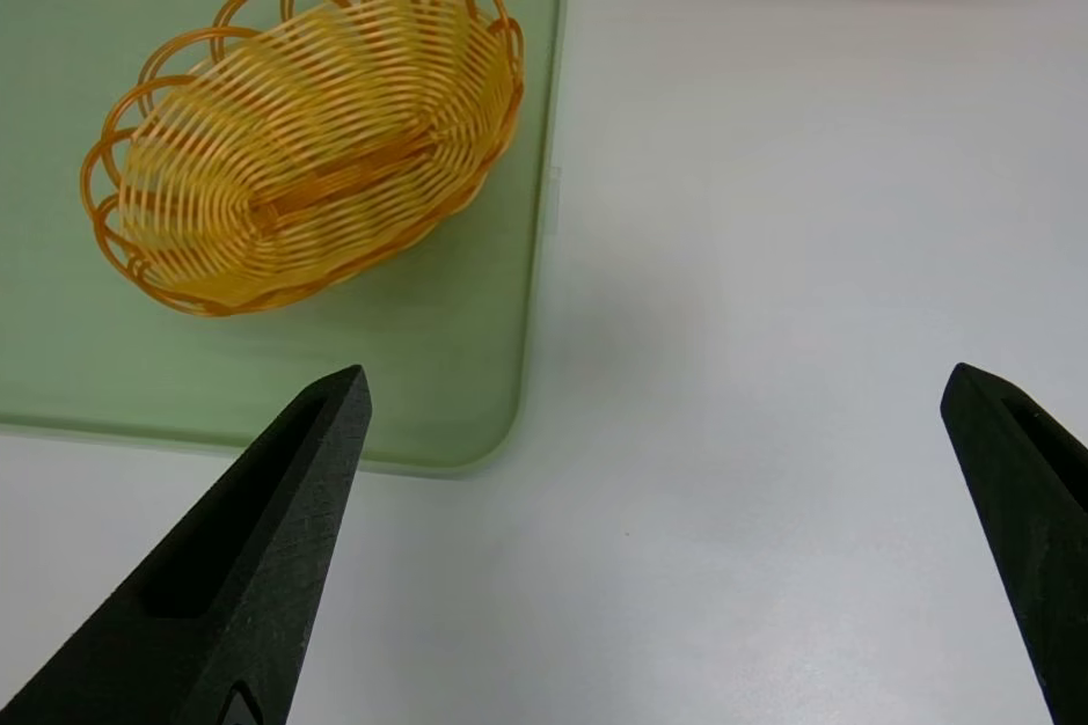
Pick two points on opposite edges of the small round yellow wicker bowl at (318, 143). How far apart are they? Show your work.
Real size ≈ 16.3 cm
Edges: (86, 158), (496, 158)
Size in pixels = 496 - 86 = 410 px
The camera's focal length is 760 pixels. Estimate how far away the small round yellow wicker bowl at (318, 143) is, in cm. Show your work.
Distance = focal length · real size / size in pixels = 760 · 16.3 / 410 = 30.2 cm
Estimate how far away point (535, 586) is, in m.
0.322
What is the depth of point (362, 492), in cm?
33.0
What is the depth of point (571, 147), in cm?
33.6
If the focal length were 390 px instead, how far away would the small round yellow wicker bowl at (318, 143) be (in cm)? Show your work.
Distance = focal length · real size / size in pixels = 390 · 16.3 / 410 = 15.5 cm
